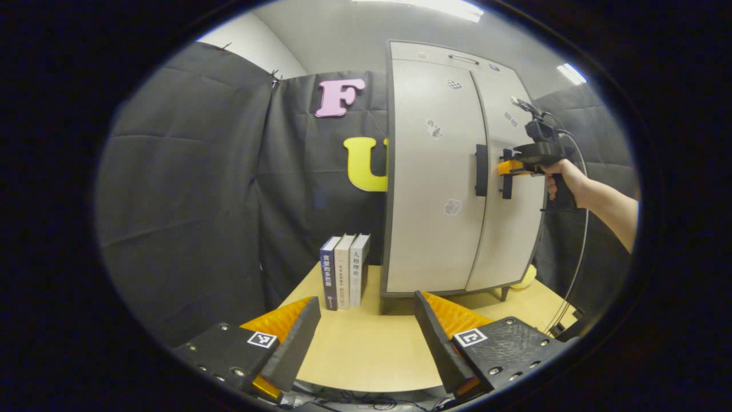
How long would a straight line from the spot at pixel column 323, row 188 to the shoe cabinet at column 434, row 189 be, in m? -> 0.721 m.
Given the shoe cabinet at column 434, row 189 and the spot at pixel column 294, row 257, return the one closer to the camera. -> The shoe cabinet at column 434, row 189.
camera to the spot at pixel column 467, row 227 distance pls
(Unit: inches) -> 18.5 in.
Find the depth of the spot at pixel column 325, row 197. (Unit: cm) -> 104.5 cm.
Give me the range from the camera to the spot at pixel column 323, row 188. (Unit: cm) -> 104.0 cm.
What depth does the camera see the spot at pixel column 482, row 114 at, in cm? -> 41.1 cm.
